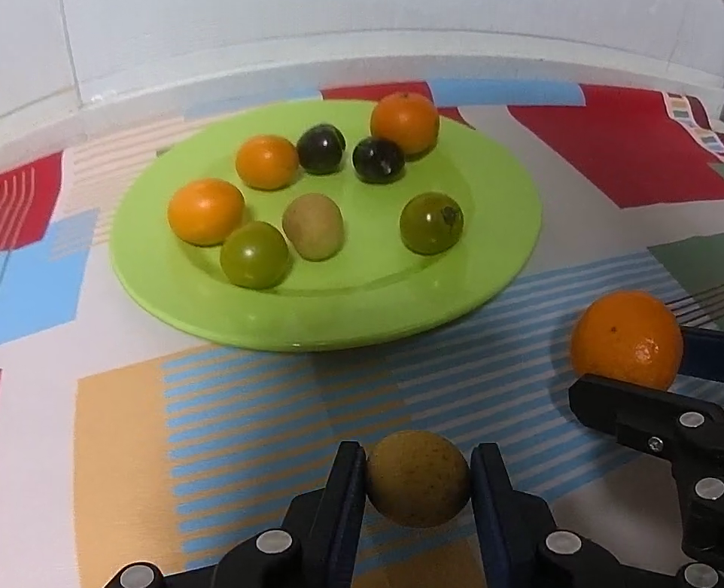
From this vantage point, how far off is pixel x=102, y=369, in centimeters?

Roughly 17.1 centimeters

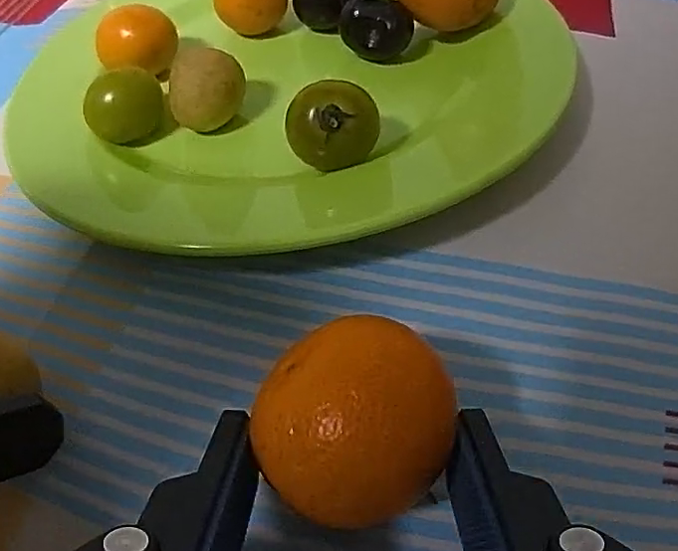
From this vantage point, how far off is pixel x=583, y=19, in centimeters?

Roughly 25.0 centimeters

